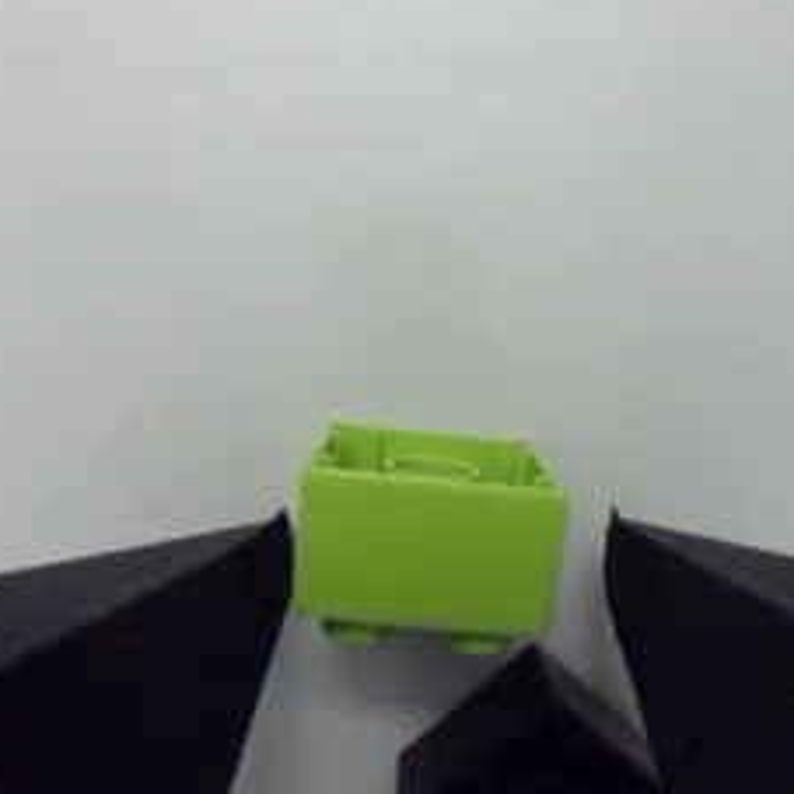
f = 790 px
the lime green brick at pixel [431, 529] grip opening: 1.3 inches.
the black brick at pixel [533, 774] distance from the lime green brick at pixel [431, 529]: 1.7 inches.
